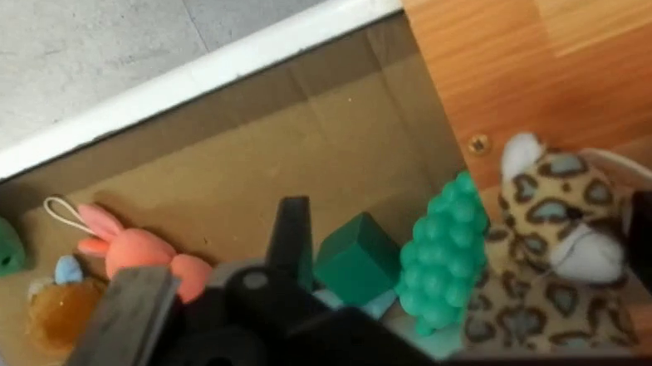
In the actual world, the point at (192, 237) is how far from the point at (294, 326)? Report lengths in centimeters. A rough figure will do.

Estimated: 25 centimeters.

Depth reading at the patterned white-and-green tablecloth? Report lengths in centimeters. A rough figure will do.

I'd need a view that shows the patterned white-and-green tablecloth, and this one doesn't.

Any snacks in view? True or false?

False.

